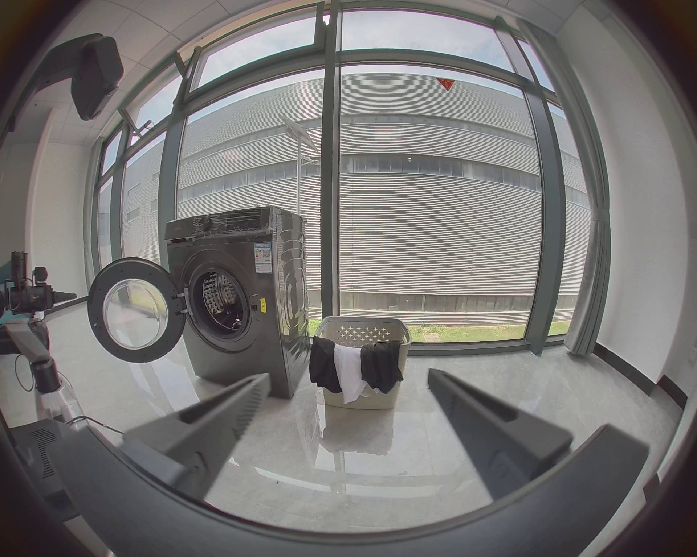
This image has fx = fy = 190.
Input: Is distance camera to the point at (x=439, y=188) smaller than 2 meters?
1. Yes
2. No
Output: 1. Yes
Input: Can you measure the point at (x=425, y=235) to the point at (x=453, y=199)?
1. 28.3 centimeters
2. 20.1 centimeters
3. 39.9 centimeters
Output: 1. 28.3 centimeters
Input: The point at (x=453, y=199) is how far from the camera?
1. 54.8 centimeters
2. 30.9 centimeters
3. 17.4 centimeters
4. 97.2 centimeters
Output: 4. 97.2 centimeters
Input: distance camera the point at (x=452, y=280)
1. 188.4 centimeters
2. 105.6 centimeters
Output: 2. 105.6 centimeters
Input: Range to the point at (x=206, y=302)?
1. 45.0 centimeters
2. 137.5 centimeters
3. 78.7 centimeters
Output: 3. 78.7 centimeters
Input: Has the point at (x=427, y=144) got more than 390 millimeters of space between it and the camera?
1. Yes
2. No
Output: 1. Yes
